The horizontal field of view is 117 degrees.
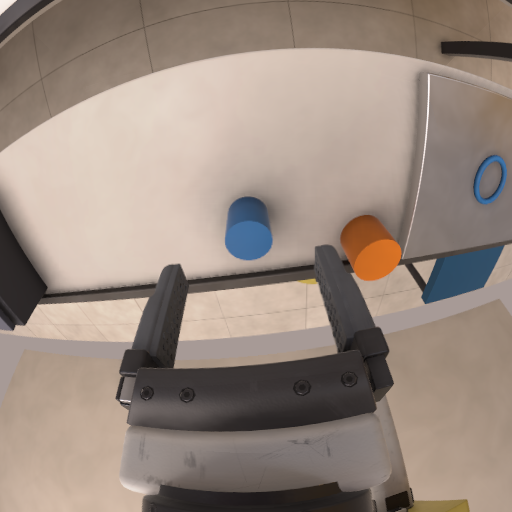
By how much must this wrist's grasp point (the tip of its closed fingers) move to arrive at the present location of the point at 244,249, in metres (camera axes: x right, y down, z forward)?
(-0.003, -0.010, 0.030)

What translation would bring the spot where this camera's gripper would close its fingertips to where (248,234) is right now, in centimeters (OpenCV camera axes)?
(-0.1, -1.9, 2.3)

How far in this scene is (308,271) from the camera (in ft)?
0.688

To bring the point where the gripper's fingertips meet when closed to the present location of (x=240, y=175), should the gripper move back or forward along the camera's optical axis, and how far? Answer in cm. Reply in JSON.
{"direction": "forward", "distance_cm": 3.5}

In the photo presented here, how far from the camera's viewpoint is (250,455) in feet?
0.150

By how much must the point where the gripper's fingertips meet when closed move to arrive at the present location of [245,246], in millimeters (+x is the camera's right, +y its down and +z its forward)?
(-3, -12, 28)

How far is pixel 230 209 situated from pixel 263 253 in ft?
0.129

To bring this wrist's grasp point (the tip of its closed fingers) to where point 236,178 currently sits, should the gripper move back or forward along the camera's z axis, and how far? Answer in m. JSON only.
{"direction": "forward", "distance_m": 0.036}

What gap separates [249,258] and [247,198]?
4.2cm

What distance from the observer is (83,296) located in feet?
0.725

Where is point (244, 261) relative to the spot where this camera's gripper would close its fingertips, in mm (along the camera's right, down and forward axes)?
(-6, -1, 81)

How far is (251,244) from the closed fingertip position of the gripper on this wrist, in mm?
31

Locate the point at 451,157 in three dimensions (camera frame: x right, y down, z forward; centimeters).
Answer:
(15.0, -7.6, 14.1)

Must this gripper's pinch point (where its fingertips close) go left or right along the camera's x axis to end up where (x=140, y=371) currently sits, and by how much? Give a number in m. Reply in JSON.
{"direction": "left", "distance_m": 0.032}

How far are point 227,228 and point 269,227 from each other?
26 millimetres

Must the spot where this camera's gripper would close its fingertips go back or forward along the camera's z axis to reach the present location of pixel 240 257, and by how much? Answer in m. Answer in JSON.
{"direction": "forward", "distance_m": 0.034}

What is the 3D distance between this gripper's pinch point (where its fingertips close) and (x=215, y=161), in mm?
77

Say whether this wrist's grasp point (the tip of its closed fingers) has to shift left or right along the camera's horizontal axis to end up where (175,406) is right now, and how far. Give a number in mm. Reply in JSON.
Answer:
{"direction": "left", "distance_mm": 18}

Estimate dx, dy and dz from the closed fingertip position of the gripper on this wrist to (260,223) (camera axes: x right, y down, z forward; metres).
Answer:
(0.007, -0.025, 0.018)

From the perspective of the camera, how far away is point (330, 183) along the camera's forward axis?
170 millimetres
